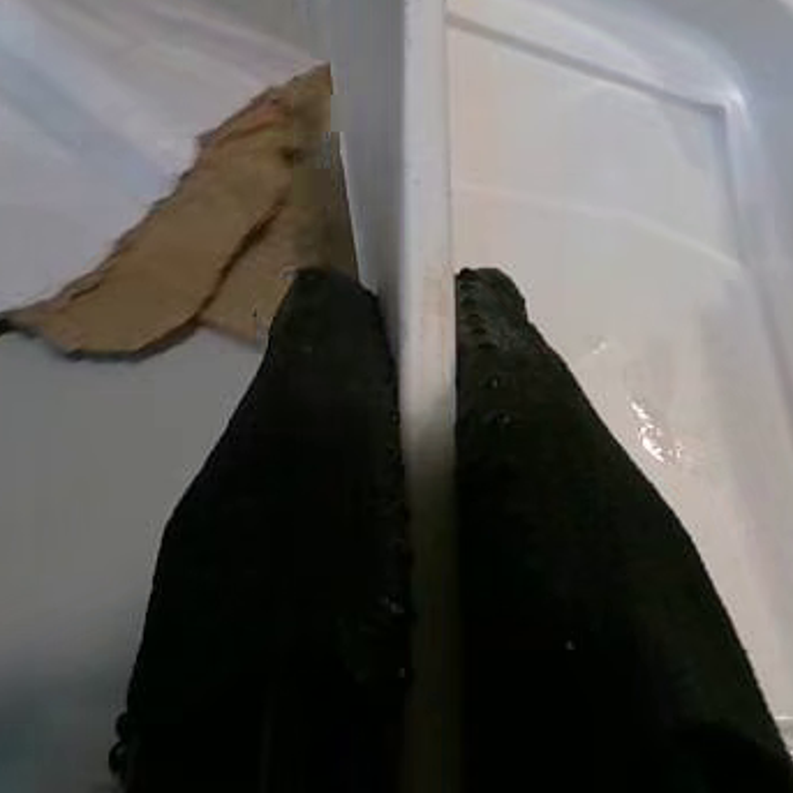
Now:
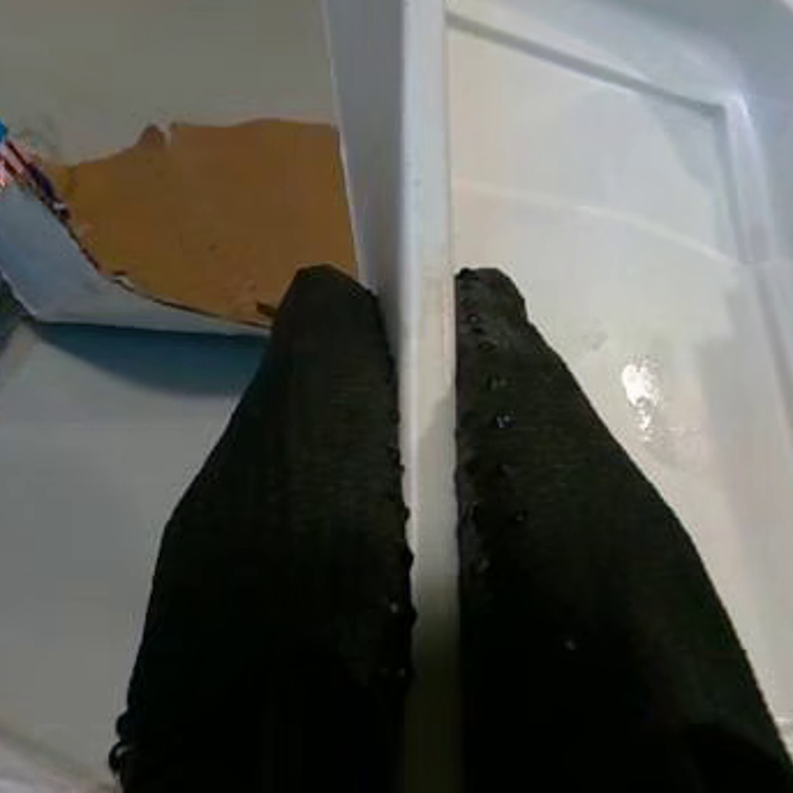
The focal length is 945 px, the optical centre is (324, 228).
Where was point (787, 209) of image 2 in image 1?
moved
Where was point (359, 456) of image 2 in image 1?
on the gripper
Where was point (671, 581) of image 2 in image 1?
on the gripper
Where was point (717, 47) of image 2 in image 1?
moved
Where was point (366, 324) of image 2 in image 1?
on the gripper
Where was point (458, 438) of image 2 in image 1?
on the gripper
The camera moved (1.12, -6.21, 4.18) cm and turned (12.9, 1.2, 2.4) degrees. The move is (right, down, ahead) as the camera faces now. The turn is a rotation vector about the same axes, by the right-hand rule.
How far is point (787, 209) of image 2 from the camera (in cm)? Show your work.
Same point in image 1: it moved, so can't triangulate
Depth ≈ 16.1 cm
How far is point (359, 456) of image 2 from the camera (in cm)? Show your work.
Same point in image 1: it moves with the camera, so can't triangulate
Depth ≈ 6.2 cm
